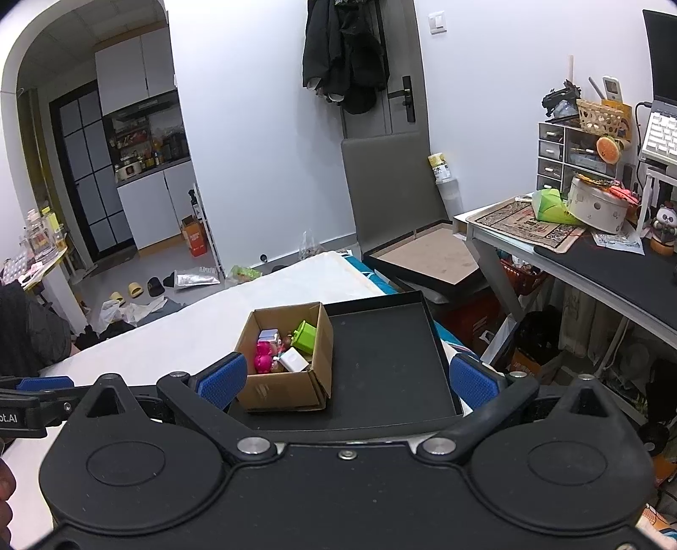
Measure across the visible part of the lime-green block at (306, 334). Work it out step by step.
Actual size: about 5.8 cm
Endpoints: (299, 350), (312, 325)
Size in the image = sqrt((312 - 299)^2 + (350 - 325)^2) = 28 px
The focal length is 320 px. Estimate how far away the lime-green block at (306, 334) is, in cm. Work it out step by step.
Distance = focal length * actual size / size in the image = 320 * 5.8 / 28 = 66.3 cm
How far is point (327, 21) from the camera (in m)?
1.168
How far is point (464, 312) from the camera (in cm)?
91.8
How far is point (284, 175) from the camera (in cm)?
181.9
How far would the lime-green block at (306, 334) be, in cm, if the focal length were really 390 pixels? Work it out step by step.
Distance = focal length * actual size / size in the image = 390 * 5.8 / 28 = 80.8 cm
